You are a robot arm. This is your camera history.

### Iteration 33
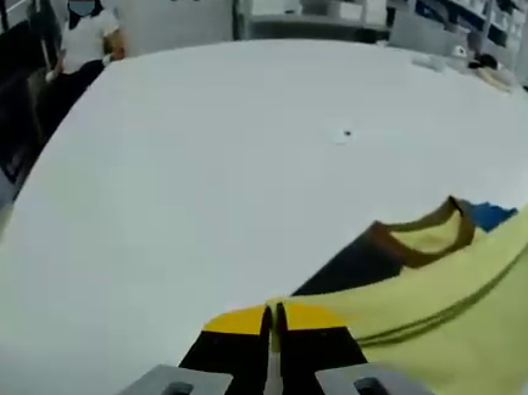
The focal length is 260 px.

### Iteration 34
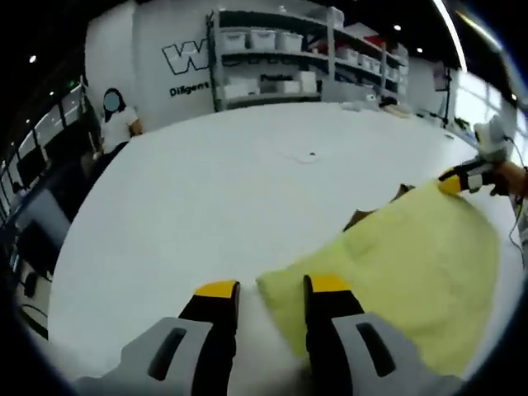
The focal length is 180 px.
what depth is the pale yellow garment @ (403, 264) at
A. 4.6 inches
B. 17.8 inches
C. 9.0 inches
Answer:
A.
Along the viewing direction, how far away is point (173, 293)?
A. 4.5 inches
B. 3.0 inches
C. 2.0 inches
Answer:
A.
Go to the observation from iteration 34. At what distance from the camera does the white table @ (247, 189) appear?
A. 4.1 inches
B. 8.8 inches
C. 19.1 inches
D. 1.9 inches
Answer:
B.
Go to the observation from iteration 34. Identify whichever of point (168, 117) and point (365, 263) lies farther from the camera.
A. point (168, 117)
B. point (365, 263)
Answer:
A.
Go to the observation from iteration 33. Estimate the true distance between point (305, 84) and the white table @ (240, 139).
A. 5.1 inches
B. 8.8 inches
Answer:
B.
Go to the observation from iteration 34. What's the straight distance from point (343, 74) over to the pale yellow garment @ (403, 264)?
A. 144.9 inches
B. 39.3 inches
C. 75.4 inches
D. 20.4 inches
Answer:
A.
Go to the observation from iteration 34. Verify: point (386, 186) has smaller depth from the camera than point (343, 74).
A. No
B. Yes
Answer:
B.
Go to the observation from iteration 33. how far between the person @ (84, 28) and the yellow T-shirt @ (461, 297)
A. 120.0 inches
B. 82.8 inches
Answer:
B.
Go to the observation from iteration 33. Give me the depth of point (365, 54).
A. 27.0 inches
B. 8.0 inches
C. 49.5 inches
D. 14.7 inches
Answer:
A.
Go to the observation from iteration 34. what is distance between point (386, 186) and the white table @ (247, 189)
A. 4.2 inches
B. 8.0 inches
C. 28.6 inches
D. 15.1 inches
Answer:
B.
